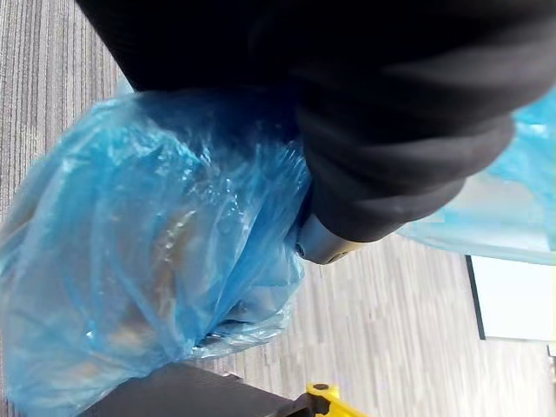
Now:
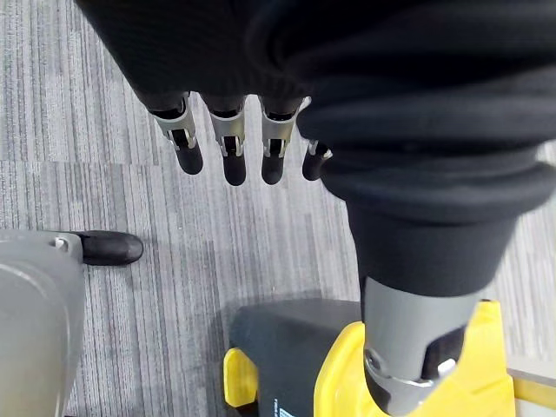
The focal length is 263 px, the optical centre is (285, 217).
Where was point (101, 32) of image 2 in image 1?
on the gripper
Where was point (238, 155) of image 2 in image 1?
moved
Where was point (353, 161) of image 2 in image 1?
on the gripper
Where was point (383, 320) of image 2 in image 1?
moved
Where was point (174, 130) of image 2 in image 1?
moved
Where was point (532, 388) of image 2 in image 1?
out of view
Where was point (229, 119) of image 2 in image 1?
moved
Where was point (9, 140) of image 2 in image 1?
out of view
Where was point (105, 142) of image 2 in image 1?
out of view
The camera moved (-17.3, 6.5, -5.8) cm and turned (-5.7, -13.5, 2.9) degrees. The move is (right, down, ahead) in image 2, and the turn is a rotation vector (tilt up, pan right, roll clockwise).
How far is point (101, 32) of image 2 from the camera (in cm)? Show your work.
Match in image 1: it moves with the camera, so can't triangulate
Estimated depth ~ 6.2 cm
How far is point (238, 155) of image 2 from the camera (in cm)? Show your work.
Match in image 1: it moved, so can't triangulate
Estimated depth ~ 16.2 cm
